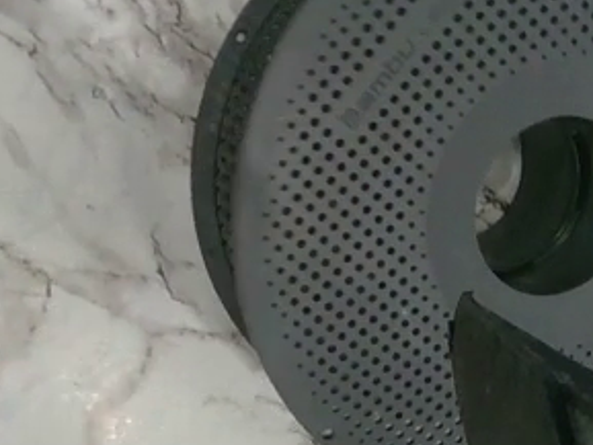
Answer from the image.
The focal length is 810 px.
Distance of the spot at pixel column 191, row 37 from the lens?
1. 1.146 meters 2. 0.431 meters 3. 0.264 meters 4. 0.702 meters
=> 3
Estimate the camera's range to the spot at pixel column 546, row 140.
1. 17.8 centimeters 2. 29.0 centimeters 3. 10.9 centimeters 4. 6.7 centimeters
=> 2
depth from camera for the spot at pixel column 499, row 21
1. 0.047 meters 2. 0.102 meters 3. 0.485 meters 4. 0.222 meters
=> 4
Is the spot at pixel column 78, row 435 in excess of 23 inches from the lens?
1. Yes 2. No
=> 2
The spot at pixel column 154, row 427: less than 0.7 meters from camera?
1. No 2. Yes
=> 2
